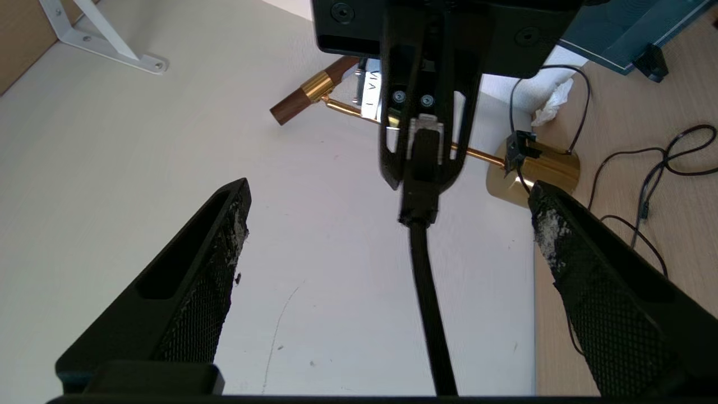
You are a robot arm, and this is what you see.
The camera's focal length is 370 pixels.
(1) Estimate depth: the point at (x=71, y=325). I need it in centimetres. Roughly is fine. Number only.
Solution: 44
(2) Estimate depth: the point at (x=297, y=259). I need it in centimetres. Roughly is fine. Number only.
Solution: 55
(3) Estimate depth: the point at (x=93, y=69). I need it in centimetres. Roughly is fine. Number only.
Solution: 61
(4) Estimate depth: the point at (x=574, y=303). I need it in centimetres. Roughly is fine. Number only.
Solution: 8
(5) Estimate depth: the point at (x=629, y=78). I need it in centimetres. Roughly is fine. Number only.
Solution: 57
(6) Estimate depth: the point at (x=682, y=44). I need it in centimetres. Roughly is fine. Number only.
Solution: 50
